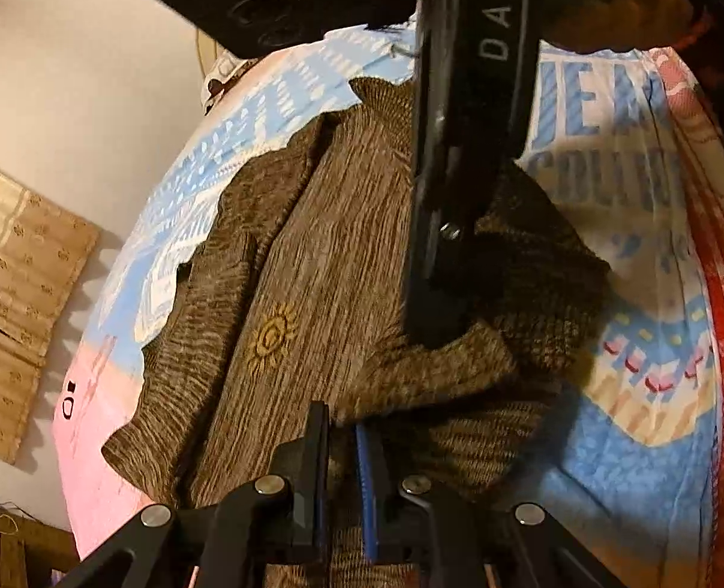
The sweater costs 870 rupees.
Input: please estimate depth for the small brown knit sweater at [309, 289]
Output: ~23.2 cm
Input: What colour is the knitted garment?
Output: The knitted garment is brown.
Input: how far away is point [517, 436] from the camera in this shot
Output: ~10.4 cm
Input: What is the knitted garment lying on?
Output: The knitted garment is lying on a colourful printed sheet.
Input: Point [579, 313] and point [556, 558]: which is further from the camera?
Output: Point [579, 313]
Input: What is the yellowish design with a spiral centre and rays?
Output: A sun design
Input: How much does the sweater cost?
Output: The sweater costs 870 rupees.
